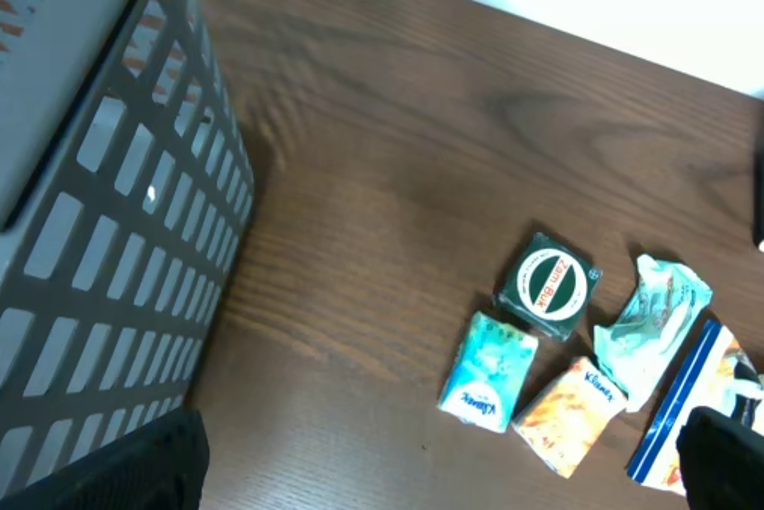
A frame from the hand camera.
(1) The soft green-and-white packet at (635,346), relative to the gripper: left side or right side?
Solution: right
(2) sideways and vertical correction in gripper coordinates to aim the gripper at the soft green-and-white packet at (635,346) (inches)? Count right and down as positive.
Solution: 5.7, 5.6
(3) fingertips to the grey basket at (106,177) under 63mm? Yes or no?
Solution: no
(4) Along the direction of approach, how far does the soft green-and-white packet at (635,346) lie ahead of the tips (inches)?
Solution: 9.0
